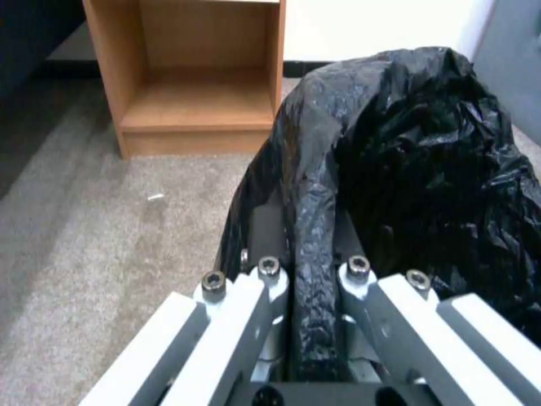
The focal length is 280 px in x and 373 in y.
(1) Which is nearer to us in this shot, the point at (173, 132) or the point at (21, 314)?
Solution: The point at (21, 314)
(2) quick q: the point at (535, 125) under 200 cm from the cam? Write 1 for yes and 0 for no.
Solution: 1
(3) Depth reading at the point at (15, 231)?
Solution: Approx. 52.6 cm
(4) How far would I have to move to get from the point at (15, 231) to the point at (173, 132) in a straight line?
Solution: Approx. 34.4 cm
